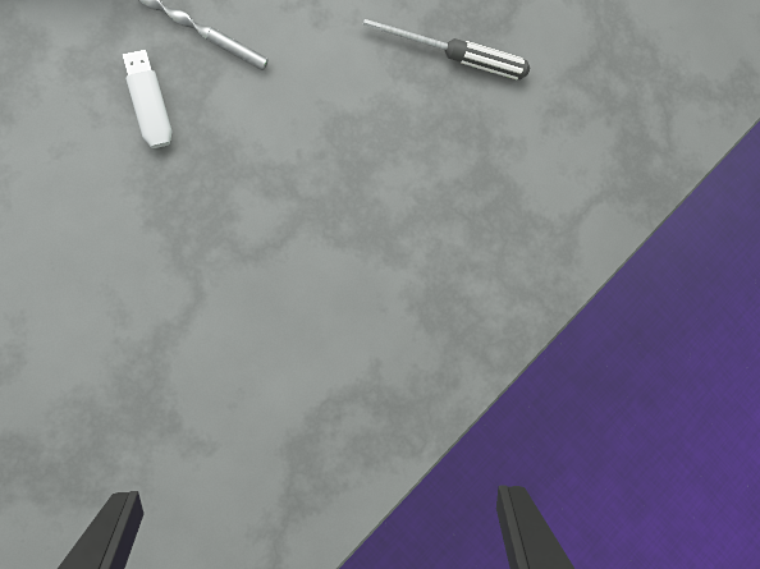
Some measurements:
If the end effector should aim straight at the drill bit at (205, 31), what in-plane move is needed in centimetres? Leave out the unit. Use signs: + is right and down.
[-7.2, -4.1]
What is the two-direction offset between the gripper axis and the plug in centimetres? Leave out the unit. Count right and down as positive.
[-9.8, -1.3]
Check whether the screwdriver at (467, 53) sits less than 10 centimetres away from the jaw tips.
No
